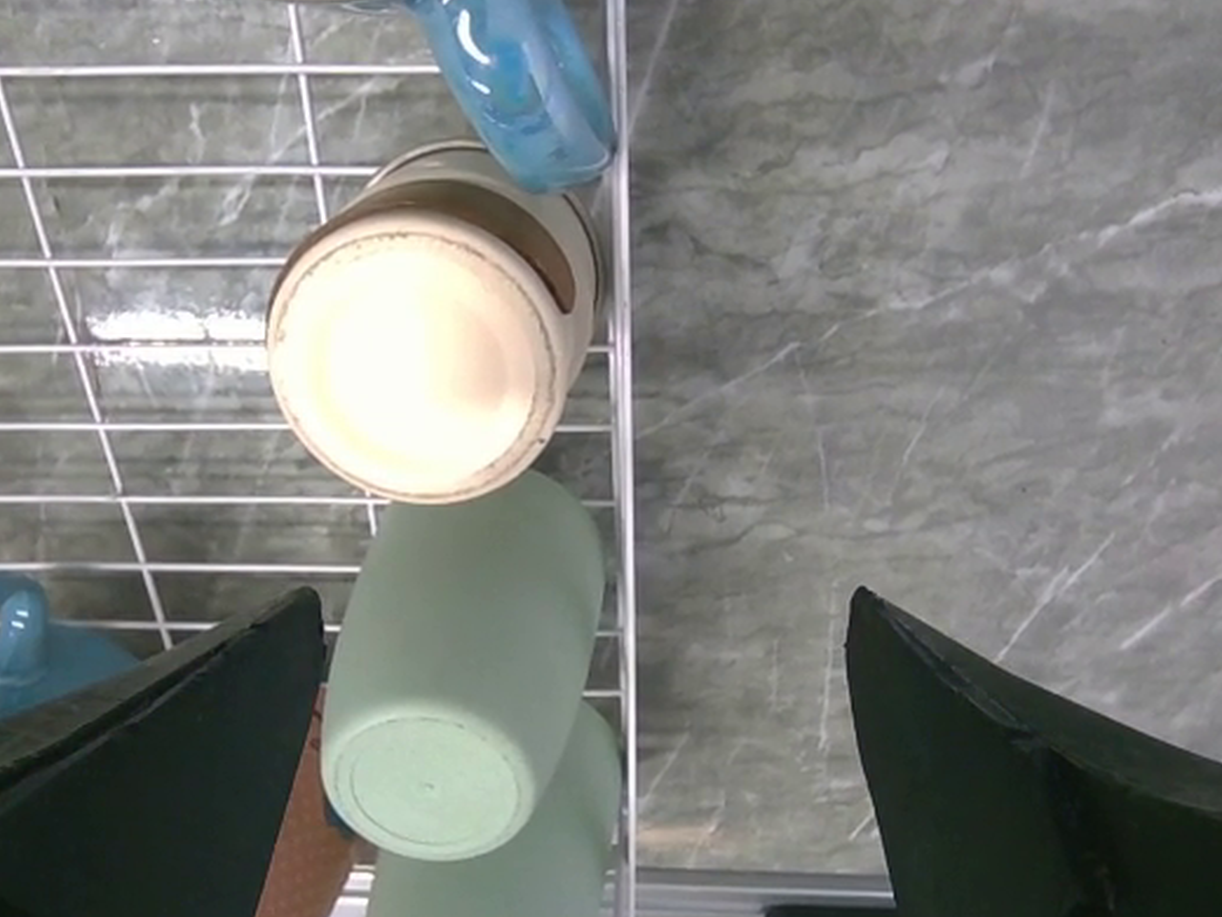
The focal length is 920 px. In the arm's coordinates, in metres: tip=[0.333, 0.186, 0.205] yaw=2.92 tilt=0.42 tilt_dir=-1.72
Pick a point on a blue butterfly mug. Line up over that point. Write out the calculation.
Blue butterfly mug: at (486, 3)
Going straight down, the gripper lands at: (614, 350)
Error right in the picture ≈ -0.017 m
Error up in the picture ≈ 0.089 m
Picture right, in the arm's axes = (cos(yaw), sin(yaw)) = (cos(2.92), sin(2.92)) = (-0.976, 0.220)
Picture up, in the arm's axes = (-sin(yaw), cos(yaw)) = (-0.220, -0.976)
Move = error right · picture right + error up · picture up = -0.017 · (-0.976, 0.220) + 0.089 · (-0.220, -0.976) = (-0.003, -0.091) m
Target = tip + move = (0.333, 0.186) + (-0.003, -0.091) = (0.330, 0.095) m
Length of the move = √((-0.003)² + (-0.091)²) = 0.091 m
Already lined up (within 0.02 m)? 0.091 ≥ 0.02, so no
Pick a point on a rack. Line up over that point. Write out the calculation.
Rack: at (137, 472)
Going straight down, the gripper lands at: (614, 350)
Error right in the picture ≈ -0.186 m
Error up in the picture ≈ -0.063 m
Picture right, in the arm's axes = (cos(yaw), sin(yaw)) = (cos(2.92), sin(2.92)) = (-0.976, 0.220)
Picture up, in the arm's axes = (-sin(yaw), cos(yaw)) = (-0.220, -0.976)
Move = error right · picture right + error up · picture up = -0.186 · (-0.976, 0.220) + (-0.063) · (-0.220, -0.976) = (0.195, 0.021) m
Target = tip + move = (0.333, 0.186) + (0.195, 0.021) = (0.528, 0.207) m
Length of the move = √(0.195² + 0.021²) = 0.196 m
Already lined up (within 0.02 m)? 0.196 ≥ 0.02, so no
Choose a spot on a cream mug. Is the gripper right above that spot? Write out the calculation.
Cream mug: at (430, 329)
Going straight down, the gripper lands at: (614, 350)
Error right in the picture ≈ -0.034 m
Error up in the picture ≈ 0.030 m
Picture right, in the arm's axes = (cos(yaw), sin(yaw)) = (cos(2.92), sin(2.92)) = (-0.976, 0.220)
Picture up, in the arm's axes = (-sin(yaw), cos(yaw)) = (-0.220, -0.976)
Move = error right · picture right + error up · picture up = -0.034 · (-0.976, 0.220) + 0.030 · (-0.220, -0.976) = (0.027, -0.037) m
Target = tip + move = (0.333, 0.186) + (0.027, -0.037) = (0.360, 0.149) m
Length of the move = √(0.027² + (-0.037)²) = 0.046 m
Lined up (within 0.02 m)? 0.046 ≥ 0.02, so no
